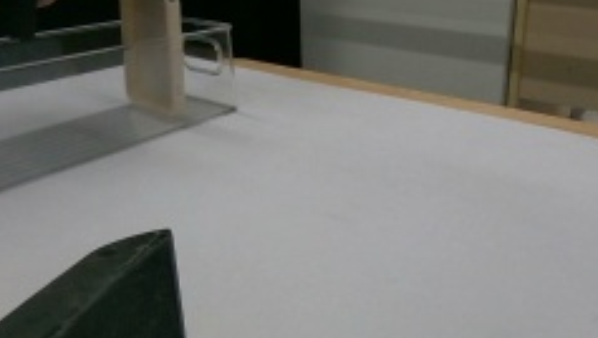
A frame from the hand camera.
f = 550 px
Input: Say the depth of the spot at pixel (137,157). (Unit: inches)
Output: 16.7 inches
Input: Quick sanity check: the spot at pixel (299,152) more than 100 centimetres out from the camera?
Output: no
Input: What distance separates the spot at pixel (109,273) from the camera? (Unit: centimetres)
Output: 7.9 centimetres
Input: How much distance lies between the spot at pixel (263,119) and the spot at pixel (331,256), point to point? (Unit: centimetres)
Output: 23.5 centimetres
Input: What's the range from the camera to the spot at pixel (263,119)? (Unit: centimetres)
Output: 49.3 centimetres
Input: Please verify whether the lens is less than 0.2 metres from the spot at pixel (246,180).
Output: no
